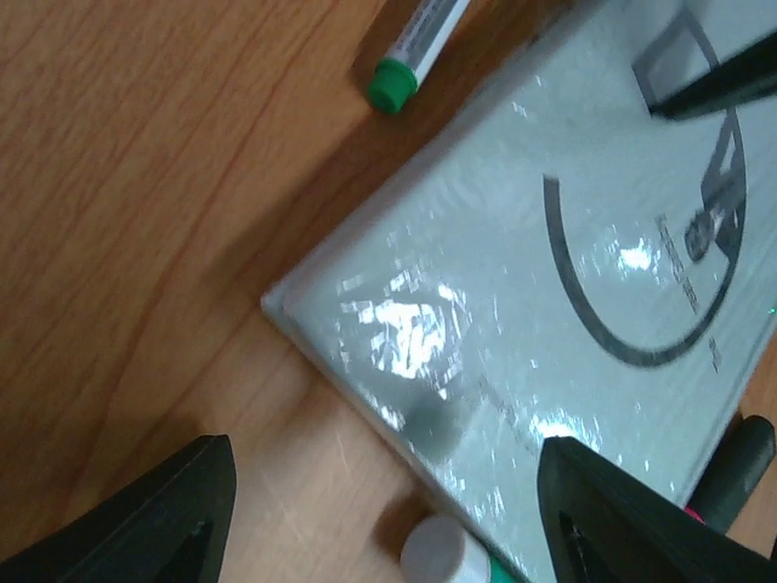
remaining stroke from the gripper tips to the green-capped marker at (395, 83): 2 in
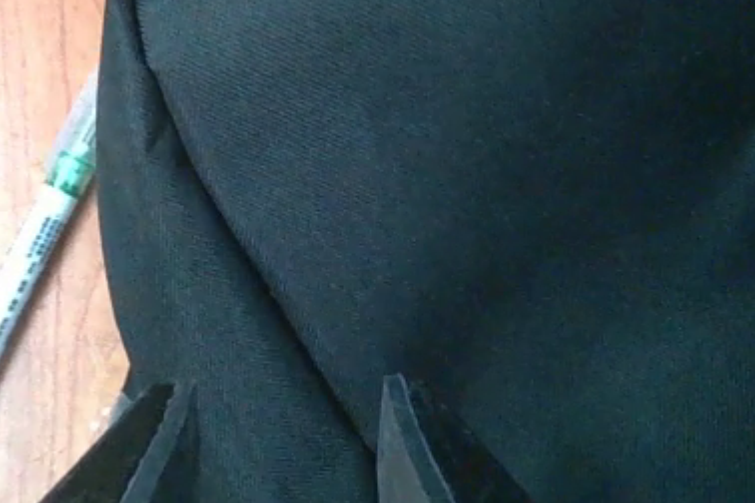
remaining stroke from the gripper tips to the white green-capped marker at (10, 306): 4 in
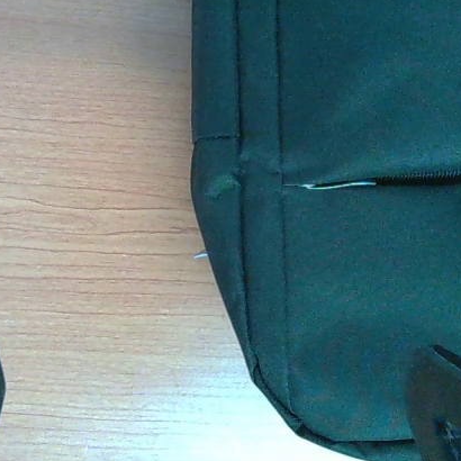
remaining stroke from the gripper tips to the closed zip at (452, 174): 4 in
